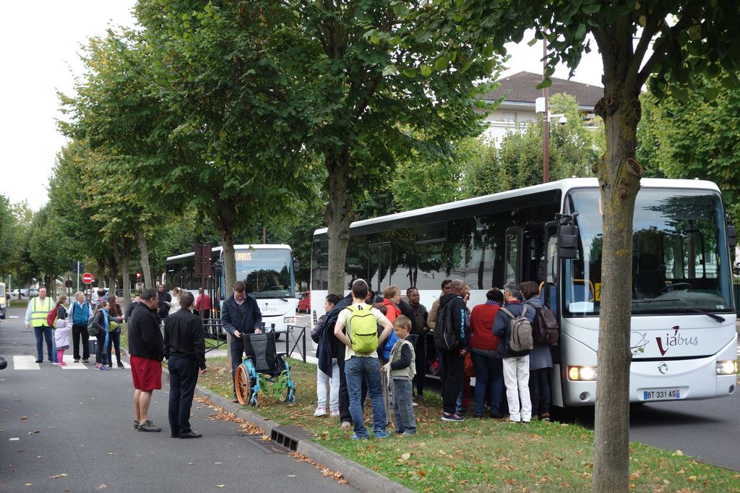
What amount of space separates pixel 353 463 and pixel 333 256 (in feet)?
17.7

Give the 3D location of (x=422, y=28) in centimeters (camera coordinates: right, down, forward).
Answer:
(45, -186, 714)

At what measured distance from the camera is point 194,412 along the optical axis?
1296 cm

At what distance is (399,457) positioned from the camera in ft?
27.2

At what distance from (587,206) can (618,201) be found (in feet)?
17.1

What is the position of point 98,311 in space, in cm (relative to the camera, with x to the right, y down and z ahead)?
(-647, 154, 1991)

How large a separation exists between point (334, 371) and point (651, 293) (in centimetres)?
440

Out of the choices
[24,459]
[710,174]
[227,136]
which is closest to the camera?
[24,459]

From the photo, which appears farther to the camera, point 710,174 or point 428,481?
point 710,174

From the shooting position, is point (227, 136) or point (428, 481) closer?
point (428, 481)

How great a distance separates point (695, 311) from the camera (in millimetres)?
11344

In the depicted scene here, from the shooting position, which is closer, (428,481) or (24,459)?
(428,481)

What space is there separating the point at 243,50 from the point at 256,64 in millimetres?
301

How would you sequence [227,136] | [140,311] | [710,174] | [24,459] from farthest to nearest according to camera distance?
[710,174]
[227,136]
[140,311]
[24,459]

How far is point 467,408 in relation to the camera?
1202 centimetres

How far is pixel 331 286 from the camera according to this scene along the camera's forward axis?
1291cm

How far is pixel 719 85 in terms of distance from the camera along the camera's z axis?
7.32 meters

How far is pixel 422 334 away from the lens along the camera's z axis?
13.4 m

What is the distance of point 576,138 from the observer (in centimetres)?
4791

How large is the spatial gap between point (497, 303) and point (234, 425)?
4.04 metres

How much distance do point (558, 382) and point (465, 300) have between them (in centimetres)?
197

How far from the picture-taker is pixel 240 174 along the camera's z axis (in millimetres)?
16812

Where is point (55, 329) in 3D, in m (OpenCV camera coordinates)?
(-7.93, 2.08, 21.03)
